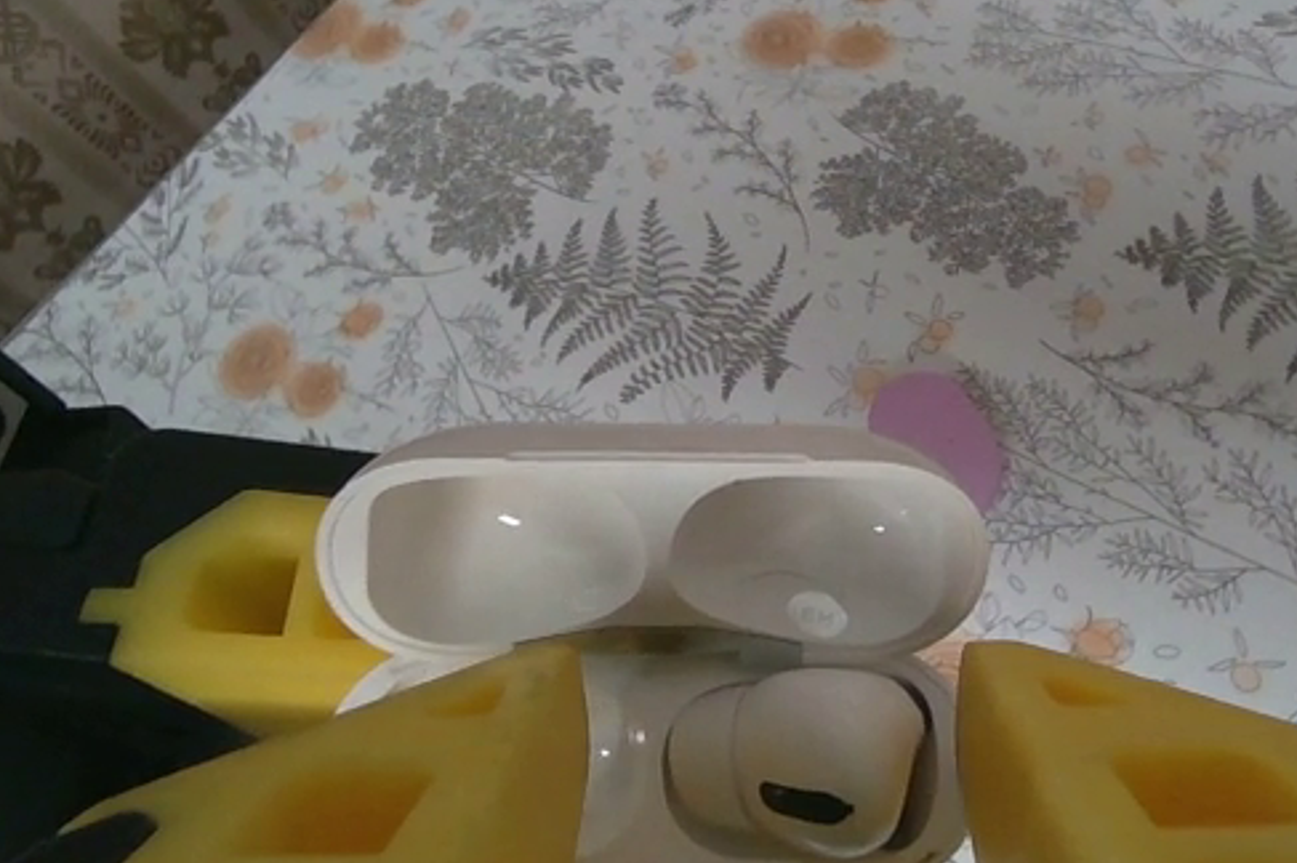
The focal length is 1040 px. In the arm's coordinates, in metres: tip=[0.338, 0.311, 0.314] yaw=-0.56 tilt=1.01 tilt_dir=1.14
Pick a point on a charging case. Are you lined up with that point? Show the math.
Charging case: pixel (659, 552)
Where the gripper would land if lowered straight down: (772, 693)
Gap right in the picture ≈ -0.009 m
Gap up in the picture ≈ 0.010 m
Picture right, in the arm's axes = (cos(yaw), sin(yaw)) = (cos(-0.56), sin(-0.56)) = (0.847, -0.531)
Picture up, in the arm's axes = (-sin(yaw), cos(yaw)) = (0.531, 0.847)
Move = gap right * picture right + gap up * picture up = -0.009 * (0.847, -0.531) + 0.010 * (0.531, 0.847) = (-0.002, 0.013) m
Goal = tip + move = (0.338, 0.311) + (-0.002, 0.013) = (0.336, 0.324) m
Distance to move = sqrt((-0.002)^2 + 0.013^2) = 0.013 m
Lined up (within 0.02 m)? 0.013 < 0.02, so yes
